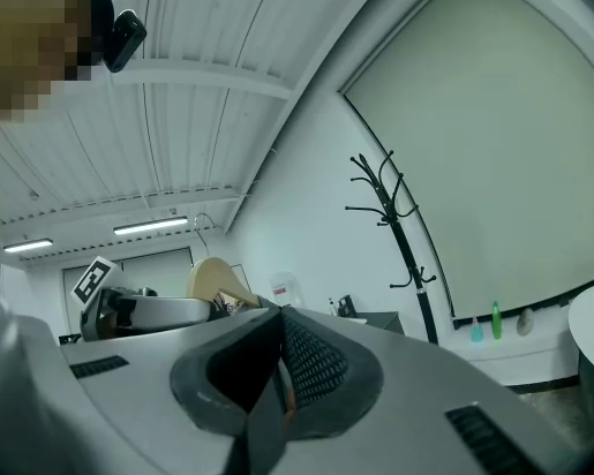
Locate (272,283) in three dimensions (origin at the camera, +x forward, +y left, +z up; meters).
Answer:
(2.184, 0.302, -0.584)

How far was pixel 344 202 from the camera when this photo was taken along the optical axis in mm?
1424

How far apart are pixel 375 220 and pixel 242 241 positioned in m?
2.89

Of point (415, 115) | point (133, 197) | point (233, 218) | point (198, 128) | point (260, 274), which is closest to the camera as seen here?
point (415, 115)

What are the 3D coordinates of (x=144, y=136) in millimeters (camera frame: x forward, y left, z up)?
(1181, 1504, 983)

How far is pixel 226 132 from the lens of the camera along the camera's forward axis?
64.37 inches

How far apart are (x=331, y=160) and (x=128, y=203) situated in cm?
282.6

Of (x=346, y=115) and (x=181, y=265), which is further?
(x=181, y=265)

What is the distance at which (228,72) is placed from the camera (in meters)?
0.93

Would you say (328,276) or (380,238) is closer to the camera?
(380,238)

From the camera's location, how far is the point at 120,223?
227.8 centimetres

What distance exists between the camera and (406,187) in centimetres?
110.6

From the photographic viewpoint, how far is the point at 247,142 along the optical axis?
1921 millimetres

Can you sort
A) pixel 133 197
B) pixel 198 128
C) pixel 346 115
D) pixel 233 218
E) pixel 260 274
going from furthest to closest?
pixel 233 218 → pixel 260 274 → pixel 133 197 → pixel 198 128 → pixel 346 115

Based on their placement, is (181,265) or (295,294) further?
(181,265)

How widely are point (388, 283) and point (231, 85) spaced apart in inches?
76.39

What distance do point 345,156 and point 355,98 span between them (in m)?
0.54

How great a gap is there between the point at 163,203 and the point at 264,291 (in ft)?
7.51

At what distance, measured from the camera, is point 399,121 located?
3.289ft

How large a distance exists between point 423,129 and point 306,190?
45.49 inches

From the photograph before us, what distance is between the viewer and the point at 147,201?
1995 millimetres

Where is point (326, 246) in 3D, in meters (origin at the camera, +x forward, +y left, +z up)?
(1.694, -0.291, -0.085)

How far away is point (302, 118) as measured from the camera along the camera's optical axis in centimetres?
151.0
